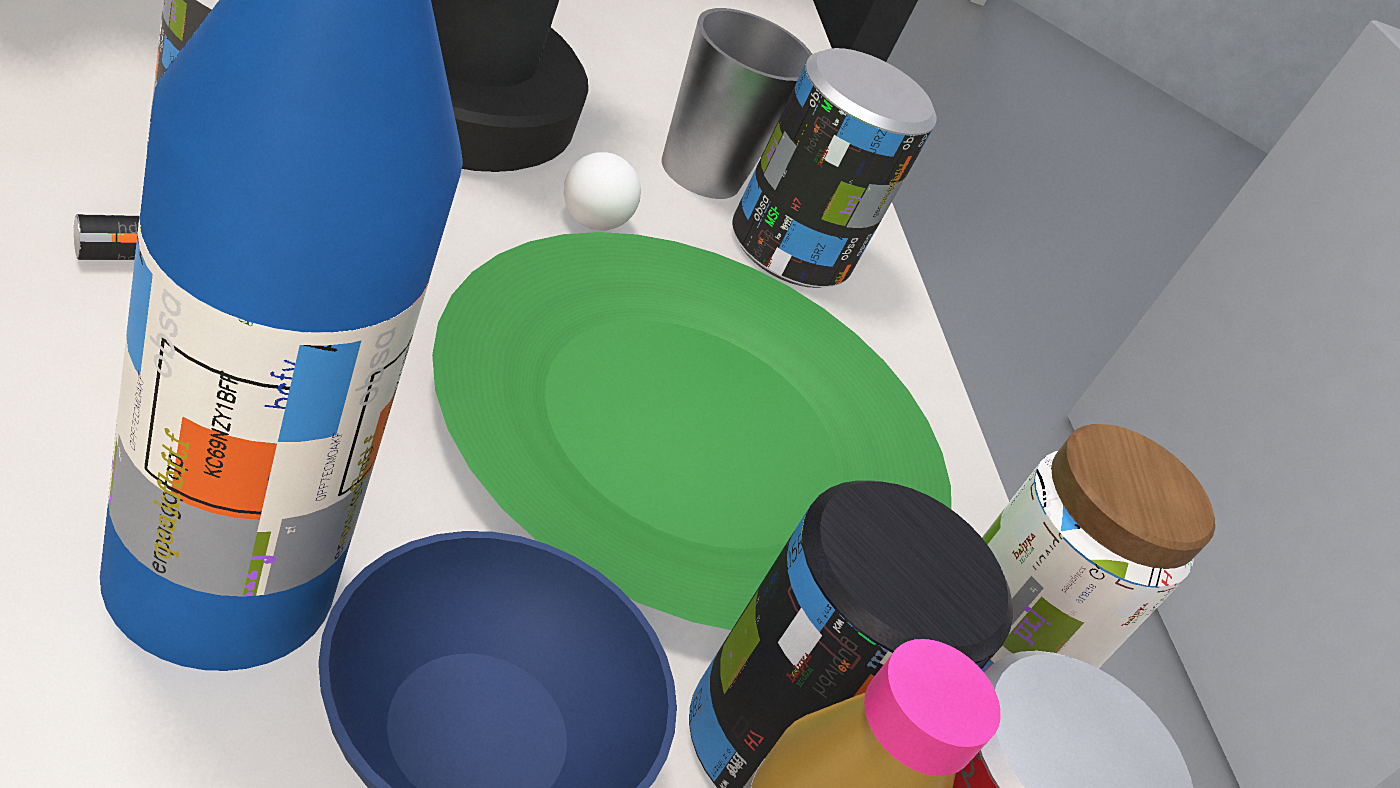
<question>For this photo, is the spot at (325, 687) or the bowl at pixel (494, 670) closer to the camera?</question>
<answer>the spot at (325, 687)</answer>
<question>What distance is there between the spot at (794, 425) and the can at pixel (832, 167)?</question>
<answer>14 cm</answer>
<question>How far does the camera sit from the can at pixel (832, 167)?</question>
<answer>65 cm</answer>
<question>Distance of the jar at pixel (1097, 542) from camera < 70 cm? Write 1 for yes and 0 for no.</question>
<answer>1</answer>
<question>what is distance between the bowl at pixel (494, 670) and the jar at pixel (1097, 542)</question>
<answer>22 cm</answer>
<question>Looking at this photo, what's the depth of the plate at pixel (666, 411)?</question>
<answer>58 cm</answer>
